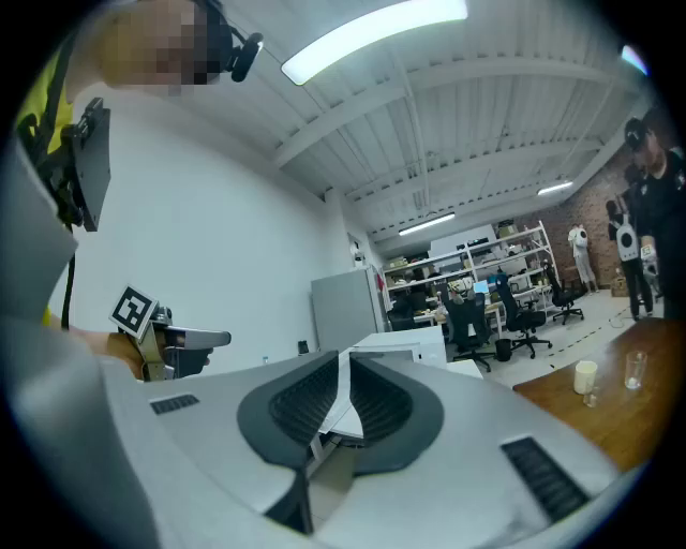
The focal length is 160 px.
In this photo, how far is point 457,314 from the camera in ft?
5.959

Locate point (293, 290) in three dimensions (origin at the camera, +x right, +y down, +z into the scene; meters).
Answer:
(-0.426, 0.155, 1.337)

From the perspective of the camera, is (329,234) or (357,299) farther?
(329,234)

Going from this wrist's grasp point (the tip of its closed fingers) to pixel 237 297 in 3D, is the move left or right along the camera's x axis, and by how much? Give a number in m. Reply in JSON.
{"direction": "left", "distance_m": 0.656}

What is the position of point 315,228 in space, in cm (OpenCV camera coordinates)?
(-33.0, -51.4, 188.4)

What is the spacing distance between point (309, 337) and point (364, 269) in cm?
75.2

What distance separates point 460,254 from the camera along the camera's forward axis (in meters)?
3.218

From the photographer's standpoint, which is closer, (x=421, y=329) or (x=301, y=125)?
(x=421, y=329)

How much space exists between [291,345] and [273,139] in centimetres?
197.4

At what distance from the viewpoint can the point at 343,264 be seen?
78.21 inches

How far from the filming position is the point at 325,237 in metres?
2.033

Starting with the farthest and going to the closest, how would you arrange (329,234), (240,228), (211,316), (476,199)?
(476,199)
(329,234)
(240,228)
(211,316)

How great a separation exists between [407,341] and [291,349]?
86.9 centimetres

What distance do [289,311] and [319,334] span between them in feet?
1.024

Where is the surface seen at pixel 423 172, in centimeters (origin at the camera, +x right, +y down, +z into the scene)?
(105.7, -130.9, 179.5)

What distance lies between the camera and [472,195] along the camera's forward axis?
2.769m

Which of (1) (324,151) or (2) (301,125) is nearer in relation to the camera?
(2) (301,125)

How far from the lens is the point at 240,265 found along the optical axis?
3.189ft

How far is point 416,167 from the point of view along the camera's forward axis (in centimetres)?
201.7

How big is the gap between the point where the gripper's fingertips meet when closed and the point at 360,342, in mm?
838

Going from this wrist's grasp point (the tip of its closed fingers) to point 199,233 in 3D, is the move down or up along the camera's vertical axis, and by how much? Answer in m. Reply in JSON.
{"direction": "up", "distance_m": 0.284}

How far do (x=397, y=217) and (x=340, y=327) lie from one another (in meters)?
3.052

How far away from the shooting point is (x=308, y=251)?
65.29 inches

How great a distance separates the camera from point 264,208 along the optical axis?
1255 millimetres

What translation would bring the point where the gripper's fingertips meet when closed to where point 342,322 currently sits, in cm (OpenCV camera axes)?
(0.1, 34.4, 113.2)

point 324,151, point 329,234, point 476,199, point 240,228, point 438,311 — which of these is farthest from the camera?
point 476,199

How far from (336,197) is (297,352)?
6.553 feet
